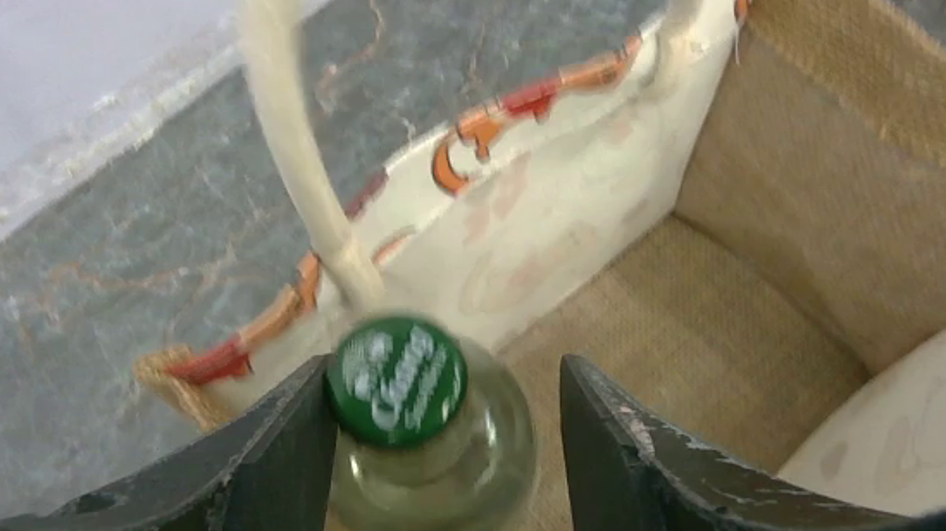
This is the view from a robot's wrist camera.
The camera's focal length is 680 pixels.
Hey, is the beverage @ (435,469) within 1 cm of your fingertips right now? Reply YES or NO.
NO
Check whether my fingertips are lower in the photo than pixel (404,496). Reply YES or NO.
NO
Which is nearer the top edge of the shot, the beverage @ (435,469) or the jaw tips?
the jaw tips
